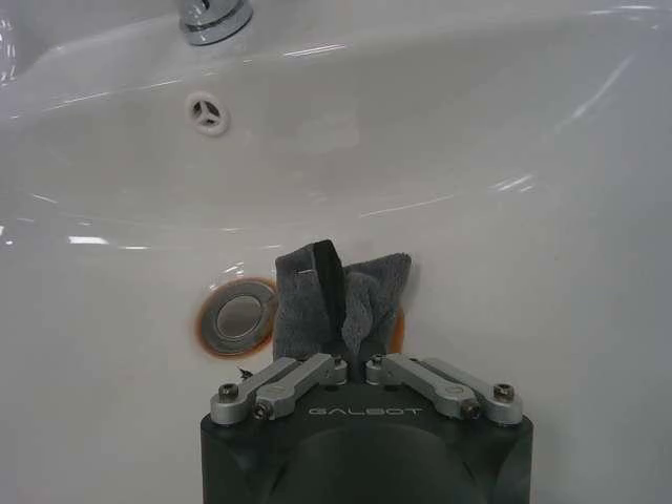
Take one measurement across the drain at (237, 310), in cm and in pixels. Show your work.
Real span ≈ 5.4 cm
Opposite edges: (237, 280), (237, 354)
Span in the image = 354 − 280 = 74 px
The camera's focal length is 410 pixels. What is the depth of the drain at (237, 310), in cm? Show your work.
Distance = focal length × real span ÷ span in the image = 410 × 5.4 ÷ 74 = 29.9 cm
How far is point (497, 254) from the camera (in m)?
0.228
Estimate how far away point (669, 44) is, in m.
0.186
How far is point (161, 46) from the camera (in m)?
0.259
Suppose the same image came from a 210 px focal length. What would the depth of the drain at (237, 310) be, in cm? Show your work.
Distance = focal length × real span ÷ span in the image = 210 × 5.4 ÷ 74 = 15.3 cm
